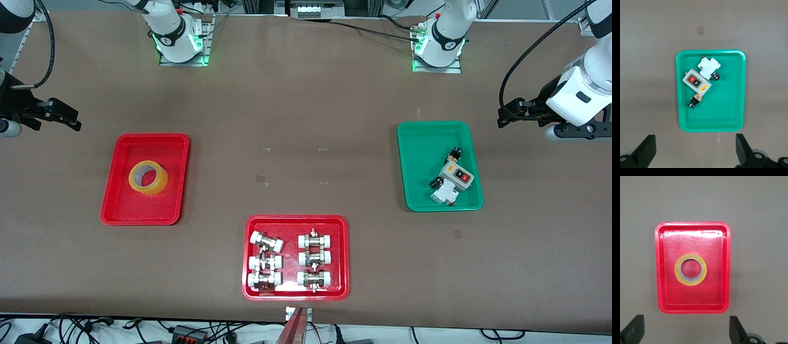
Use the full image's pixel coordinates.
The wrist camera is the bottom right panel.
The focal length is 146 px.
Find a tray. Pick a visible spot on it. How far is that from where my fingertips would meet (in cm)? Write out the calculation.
Where the fingertips would meet: at (688, 319), depth ~ 16.4 cm
Tray: at (661, 288), depth ~ 53.6 cm
Ahead = object depth - fingertip depth = 53.6 - 16.4 = 37.2 cm
Right of the fingertips ~ -12.2 cm
Down from the fingertips ~ 2.0 cm
Straight-line distance = sqrt(ahead**2 + right**2 + down**2) = sqrt(37.2**2 + (-12.2)**2 + 2.0**2) = 39.2 cm
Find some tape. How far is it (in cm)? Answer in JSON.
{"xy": [690, 270], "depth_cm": 54.7}
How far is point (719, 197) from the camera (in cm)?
51.5
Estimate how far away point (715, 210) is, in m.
0.521
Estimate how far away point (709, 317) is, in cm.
57.2
